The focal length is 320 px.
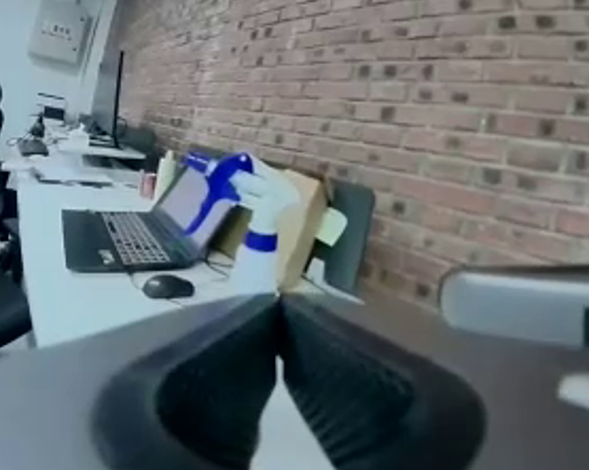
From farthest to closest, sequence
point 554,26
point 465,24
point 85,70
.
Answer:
1. point 85,70
2. point 465,24
3. point 554,26

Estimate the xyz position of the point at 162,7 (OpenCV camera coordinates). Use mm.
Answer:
(-875, -1452, 1615)

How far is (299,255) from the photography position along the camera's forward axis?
2.296 ft

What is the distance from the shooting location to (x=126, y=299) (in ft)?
1.703

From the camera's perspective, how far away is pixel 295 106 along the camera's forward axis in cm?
96.0

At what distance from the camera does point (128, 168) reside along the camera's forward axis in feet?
4.532

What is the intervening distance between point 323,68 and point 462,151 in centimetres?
48.7

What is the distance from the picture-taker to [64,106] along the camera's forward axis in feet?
7.824

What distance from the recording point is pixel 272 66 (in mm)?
1014

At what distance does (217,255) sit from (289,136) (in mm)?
444

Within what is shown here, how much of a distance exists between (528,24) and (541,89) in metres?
0.154

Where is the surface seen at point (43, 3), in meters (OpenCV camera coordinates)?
(-2.343, -1.978, 1.886)

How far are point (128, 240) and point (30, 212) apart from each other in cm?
31.7

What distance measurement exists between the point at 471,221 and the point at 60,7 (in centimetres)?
353.7

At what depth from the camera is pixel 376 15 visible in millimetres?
744

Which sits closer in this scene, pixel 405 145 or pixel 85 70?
pixel 405 145

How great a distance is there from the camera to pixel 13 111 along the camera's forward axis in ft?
6.969

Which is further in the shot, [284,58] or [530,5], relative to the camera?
[284,58]

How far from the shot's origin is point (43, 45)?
2.061m

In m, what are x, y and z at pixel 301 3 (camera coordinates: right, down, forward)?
(0.040, -0.788, 0.905)

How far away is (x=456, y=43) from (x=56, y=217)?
43.76 inches

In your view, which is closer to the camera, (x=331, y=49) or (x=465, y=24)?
(x=465, y=24)

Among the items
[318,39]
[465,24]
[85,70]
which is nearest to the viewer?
[465,24]
